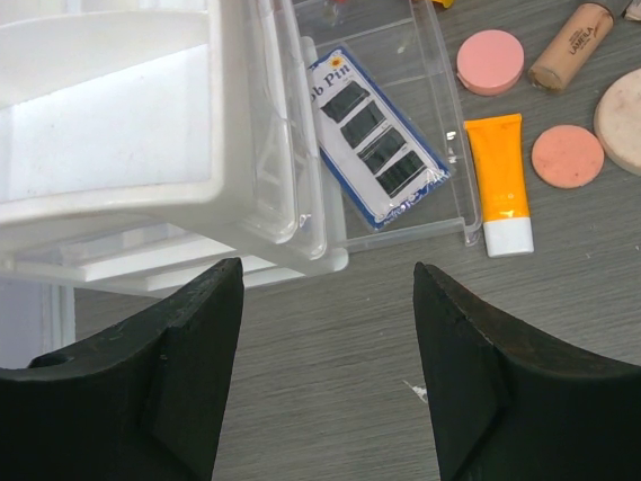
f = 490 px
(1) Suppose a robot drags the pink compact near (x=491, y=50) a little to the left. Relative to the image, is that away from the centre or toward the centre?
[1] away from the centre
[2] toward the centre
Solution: 2
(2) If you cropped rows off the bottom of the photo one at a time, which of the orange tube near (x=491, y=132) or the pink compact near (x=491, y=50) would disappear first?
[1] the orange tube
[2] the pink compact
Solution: 1
